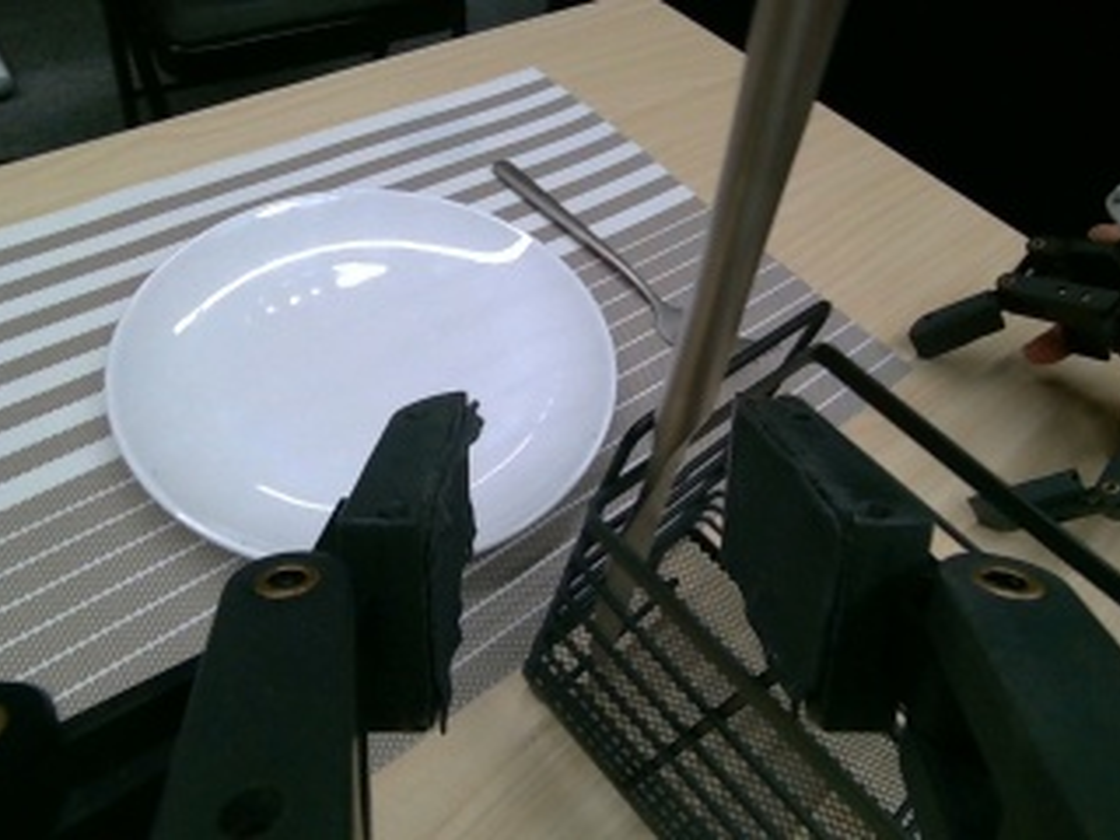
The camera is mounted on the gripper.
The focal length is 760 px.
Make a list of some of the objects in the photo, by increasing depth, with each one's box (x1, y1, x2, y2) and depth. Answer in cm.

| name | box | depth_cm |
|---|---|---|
| white plate | [105, 189, 616, 556] | 31.1 |
| metal utensil | [494, 161, 686, 346] | 36.4 |

